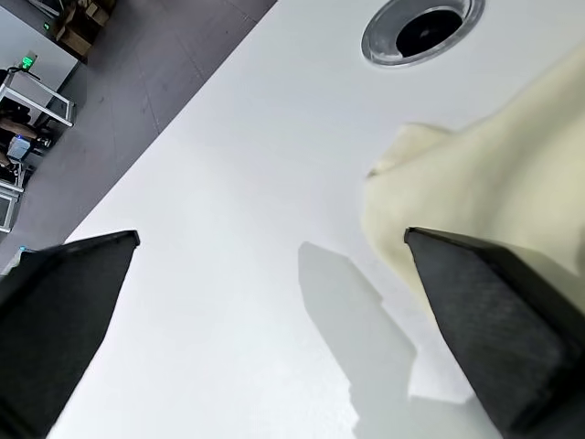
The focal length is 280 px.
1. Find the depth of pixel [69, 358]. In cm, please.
6.6 centimeters
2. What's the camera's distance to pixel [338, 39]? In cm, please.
20.5 centimeters
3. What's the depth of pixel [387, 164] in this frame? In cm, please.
14.9 centimeters
